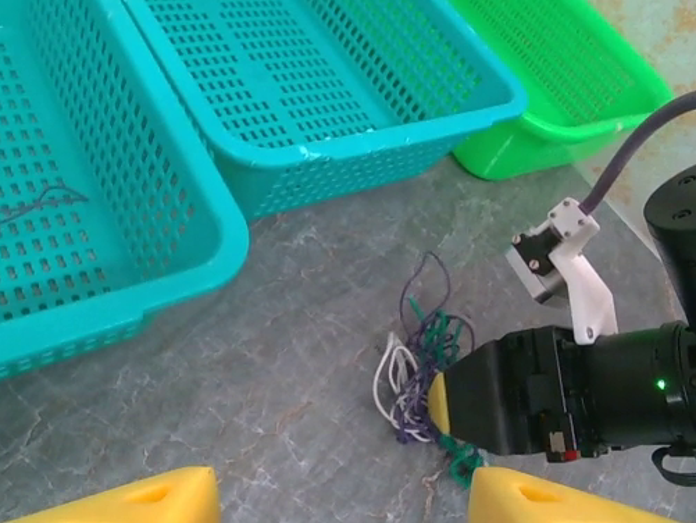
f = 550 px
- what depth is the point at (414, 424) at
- The point at (414, 424) sits about 34.9 cm away.
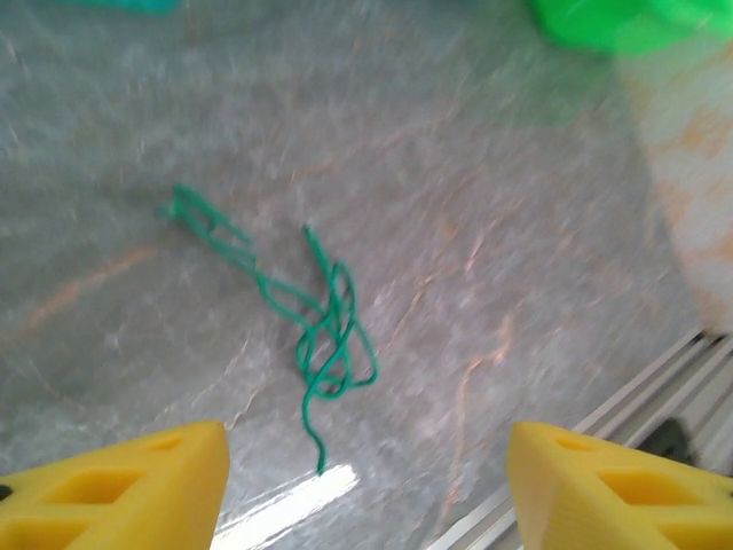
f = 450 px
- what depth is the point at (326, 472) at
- The point at (326, 472) sits about 22.3 cm away.
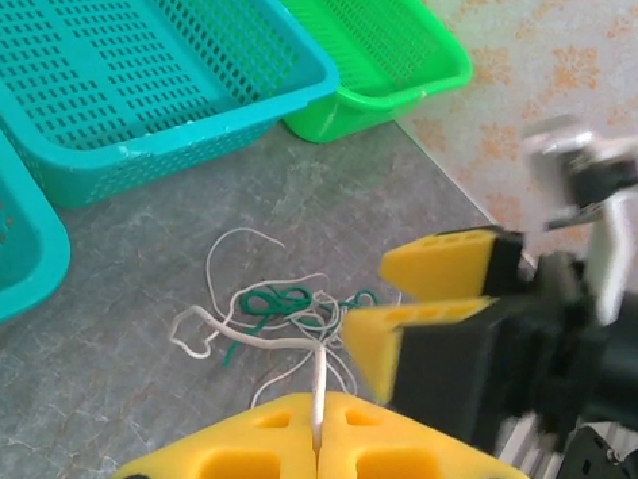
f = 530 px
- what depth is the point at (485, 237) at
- The point at (485, 237) sits about 28.0 cm away.
